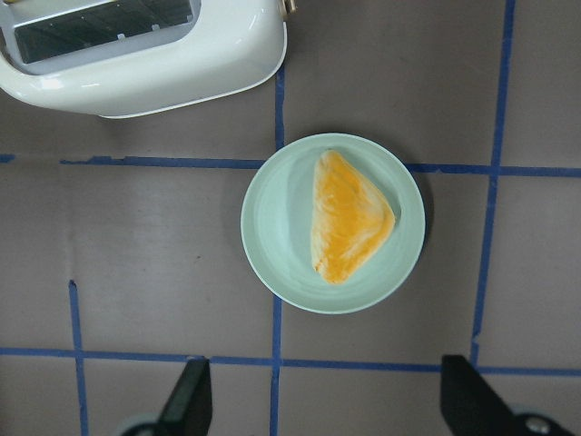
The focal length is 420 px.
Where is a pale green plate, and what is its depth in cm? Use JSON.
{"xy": [277, 208], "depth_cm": 47.1}
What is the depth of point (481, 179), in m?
0.467
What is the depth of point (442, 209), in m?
0.474
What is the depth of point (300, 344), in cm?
51.0
